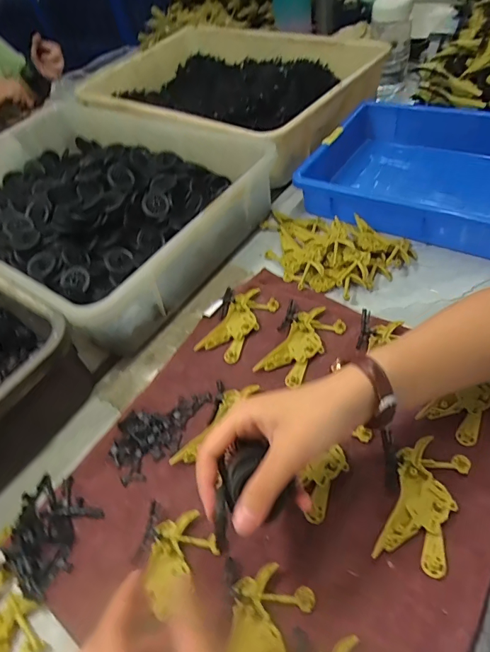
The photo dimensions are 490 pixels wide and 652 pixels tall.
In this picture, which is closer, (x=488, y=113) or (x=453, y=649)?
(x=453, y=649)

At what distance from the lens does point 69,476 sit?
0.39 meters

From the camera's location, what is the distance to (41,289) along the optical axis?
17.03 inches

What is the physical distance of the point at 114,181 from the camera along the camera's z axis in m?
0.56

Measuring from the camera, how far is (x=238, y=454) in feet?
0.95

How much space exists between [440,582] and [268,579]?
0.12 m

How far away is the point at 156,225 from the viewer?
0.55 m

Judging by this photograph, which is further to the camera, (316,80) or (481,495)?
(316,80)

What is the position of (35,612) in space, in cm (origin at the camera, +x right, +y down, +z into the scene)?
(-16.8, 23.1, 32.9)

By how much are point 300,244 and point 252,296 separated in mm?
104

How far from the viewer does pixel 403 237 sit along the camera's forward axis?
539 millimetres

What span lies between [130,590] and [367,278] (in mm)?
396

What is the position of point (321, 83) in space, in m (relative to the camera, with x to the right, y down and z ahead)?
(0.146, -0.461, 0.776)

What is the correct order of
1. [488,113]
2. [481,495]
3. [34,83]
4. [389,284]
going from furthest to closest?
1. [34,83]
2. [488,113]
3. [389,284]
4. [481,495]

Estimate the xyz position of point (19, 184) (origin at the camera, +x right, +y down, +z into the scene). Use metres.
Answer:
(-0.384, -0.240, 0.697)

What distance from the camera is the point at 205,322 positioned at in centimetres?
49.0

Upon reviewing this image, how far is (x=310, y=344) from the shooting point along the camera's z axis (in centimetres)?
43.9

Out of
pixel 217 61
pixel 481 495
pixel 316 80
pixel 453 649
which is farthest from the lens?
pixel 217 61

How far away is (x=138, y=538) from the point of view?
341mm

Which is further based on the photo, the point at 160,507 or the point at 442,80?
the point at 442,80

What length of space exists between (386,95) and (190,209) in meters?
0.50

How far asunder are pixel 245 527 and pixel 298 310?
10.84 inches

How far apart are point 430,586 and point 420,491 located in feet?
0.21
